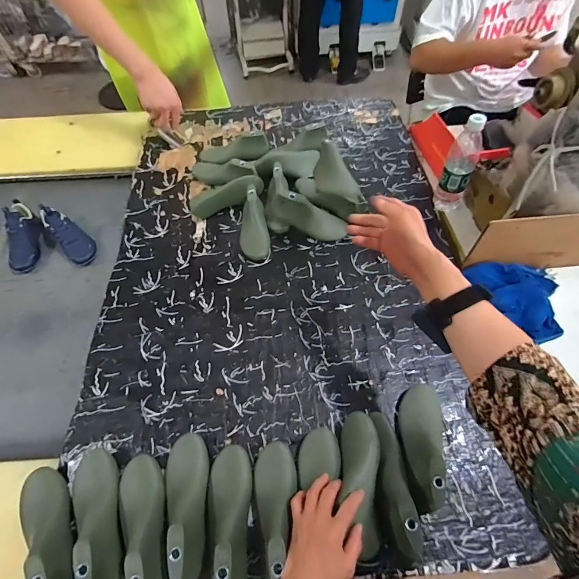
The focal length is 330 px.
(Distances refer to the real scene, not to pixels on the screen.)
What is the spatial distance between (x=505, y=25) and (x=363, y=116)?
630 millimetres

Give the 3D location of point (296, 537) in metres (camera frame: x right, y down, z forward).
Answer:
(0.009, 0.323, 0.434)

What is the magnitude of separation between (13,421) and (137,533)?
399 mm

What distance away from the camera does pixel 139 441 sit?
57.5cm

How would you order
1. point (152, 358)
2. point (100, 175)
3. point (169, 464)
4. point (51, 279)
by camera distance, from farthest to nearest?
1. point (100, 175)
2. point (51, 279)
3. point (152, 358)
4. point (169, 464)

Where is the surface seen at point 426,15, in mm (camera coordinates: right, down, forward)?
(472, -948, 1152)

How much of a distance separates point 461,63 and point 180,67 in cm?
95.4

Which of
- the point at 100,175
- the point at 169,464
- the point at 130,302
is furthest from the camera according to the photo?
the point at 100,175

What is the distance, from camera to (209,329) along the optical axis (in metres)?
0.689

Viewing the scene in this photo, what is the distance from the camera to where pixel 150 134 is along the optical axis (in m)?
1.047

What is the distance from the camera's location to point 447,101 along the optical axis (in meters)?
1.345

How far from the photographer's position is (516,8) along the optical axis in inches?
44.28

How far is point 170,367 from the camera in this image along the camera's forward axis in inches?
25.47

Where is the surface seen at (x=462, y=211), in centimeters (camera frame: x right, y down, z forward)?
(45.4, -20.5, 87.7)

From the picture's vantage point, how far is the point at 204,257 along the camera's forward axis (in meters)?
0.789

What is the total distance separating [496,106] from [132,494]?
5.559 ft

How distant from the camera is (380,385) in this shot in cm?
61.9

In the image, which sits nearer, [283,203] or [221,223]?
[283,203]

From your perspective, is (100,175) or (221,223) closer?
(221,223)

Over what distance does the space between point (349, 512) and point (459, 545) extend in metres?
0.197

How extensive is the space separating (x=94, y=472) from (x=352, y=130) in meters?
1.052

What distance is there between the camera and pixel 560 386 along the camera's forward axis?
31.6 cm

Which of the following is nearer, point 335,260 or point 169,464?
point 169,464
